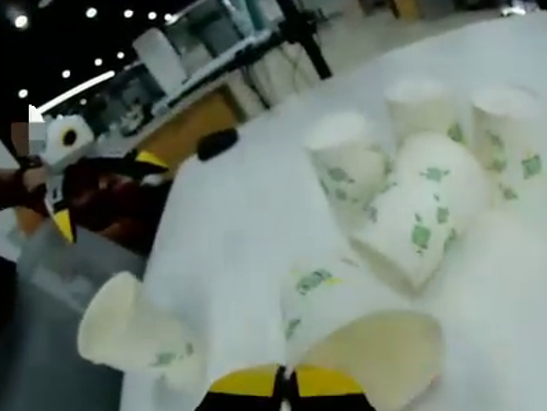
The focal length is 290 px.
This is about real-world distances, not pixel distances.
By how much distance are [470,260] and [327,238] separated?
12.2cm

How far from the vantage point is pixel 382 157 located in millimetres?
195

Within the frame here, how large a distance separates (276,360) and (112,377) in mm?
226

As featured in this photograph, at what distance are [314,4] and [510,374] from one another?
6.24 m

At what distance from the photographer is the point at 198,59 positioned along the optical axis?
531.2 centimetres

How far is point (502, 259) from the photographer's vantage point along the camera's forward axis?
148 mm

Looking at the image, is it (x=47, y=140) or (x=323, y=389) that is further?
(x=47, y=140)

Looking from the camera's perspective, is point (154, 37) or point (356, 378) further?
point (154, 37)

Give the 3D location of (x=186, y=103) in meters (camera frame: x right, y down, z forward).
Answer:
(-0.572, -0.678, 1.787)

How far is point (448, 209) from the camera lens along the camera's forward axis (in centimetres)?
14.2

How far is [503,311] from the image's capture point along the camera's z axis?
0.12 m

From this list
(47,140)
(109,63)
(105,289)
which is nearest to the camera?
(105,289)

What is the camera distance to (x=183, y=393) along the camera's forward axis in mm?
195

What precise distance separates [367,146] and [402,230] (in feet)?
0.22

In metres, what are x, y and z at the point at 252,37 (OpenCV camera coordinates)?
(-0.045, -0.347, 0.531)

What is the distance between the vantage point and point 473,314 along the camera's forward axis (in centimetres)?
13.6

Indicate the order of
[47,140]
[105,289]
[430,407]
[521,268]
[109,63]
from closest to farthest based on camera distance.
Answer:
[430,407] < [521,268] < [105,289] < [47,140] < [109,63]

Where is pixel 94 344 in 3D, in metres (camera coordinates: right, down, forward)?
(-0.121, 0.088, 0.151)

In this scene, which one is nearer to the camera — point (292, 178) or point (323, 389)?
point (323, 389)

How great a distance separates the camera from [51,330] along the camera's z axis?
24.9cm

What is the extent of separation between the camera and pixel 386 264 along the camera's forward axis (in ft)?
0.53

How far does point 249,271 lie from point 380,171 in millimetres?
149

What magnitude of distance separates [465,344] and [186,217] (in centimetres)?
39.1
